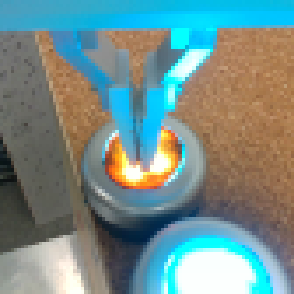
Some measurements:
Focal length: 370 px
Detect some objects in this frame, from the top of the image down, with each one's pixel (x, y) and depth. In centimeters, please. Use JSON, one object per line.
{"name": "round gray metal container", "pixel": [134, 211], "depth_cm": 17.8}
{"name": "round glowing white light", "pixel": [218, 271], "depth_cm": 14.8}

